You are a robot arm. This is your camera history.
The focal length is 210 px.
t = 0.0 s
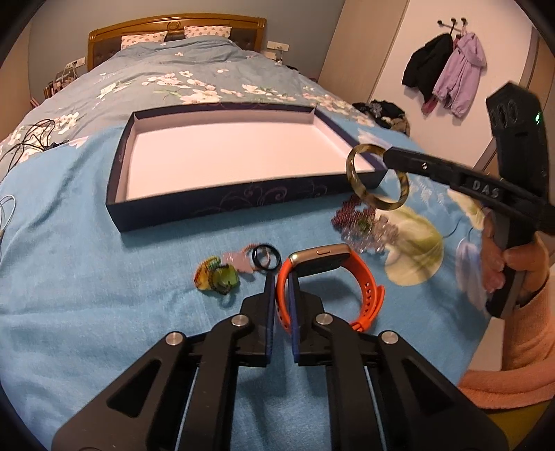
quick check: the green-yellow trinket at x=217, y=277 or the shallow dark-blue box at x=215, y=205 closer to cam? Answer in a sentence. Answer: Between the green-yellow trinket at x=217, y=277 and the shallow dark-blue box at x=215, y=205, the one closer to the camera is the green-yellow trinket.
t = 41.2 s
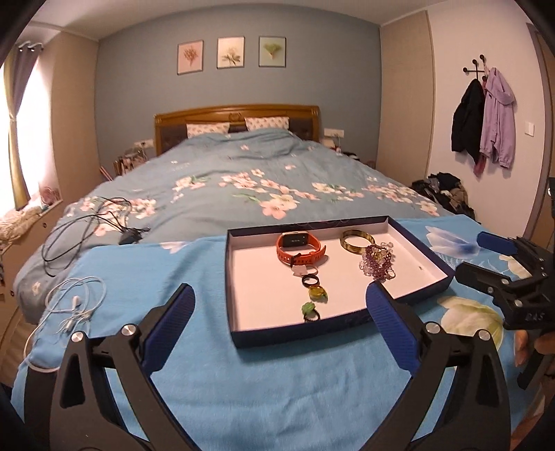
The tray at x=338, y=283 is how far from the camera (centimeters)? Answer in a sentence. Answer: The camera sees the tray at x=338, y=283 at a depth of 26.3 centimetres.
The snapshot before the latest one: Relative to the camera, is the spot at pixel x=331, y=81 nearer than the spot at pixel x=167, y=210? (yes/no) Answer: no
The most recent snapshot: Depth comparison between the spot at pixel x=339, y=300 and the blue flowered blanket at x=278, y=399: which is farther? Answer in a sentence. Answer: Of the spot at pixel x=339, y=300 and the blue flowered blanket at x=278, y=399, the one with the larger depth is the spot at pixel x=339, y=300.
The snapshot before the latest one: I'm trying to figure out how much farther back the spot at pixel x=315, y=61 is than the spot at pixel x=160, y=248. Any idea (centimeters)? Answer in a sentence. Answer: The extra depth of the spot at pixel x=315, y=61 over the spot at pixel x=160, y=248 is 188.9 centimetres.
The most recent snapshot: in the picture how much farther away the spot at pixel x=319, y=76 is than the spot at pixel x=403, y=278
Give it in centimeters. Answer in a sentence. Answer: The front-to-back separation from the spot at pixel x=403, y=278 back to the spot at pixel x=319, y=76 is 170.0 centimetres.
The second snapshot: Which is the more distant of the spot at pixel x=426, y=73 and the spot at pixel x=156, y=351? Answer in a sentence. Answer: As for the spot at pixel x=426, y=73 and the spot at pixel x=156, y=351, the farther away is the spot at pixel x=426, y=73.
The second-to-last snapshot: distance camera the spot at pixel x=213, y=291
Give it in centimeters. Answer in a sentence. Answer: The spot at pixel x=213, y=291 lies at roughly 13.2 centimetres from the camera.
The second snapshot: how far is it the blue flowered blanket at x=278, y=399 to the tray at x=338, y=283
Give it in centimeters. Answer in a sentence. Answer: The tray at x=338, y=283 lies at a distance from the blue flowered blanket at x=278, y=399 of about 16.6 centimetres.
